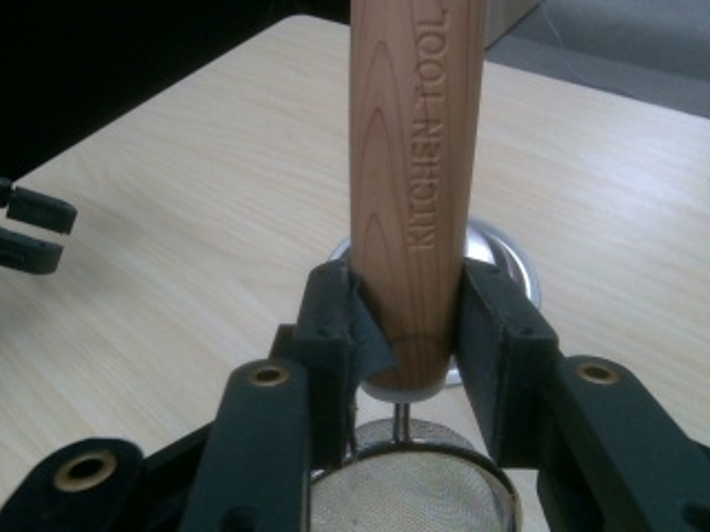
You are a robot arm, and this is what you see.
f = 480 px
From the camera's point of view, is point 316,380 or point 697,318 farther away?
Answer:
Point 697,318.
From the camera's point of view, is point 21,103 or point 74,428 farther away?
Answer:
Point 21,103.
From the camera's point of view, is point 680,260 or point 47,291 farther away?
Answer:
Point 47,291.
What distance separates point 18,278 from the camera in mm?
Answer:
About 379 mm.
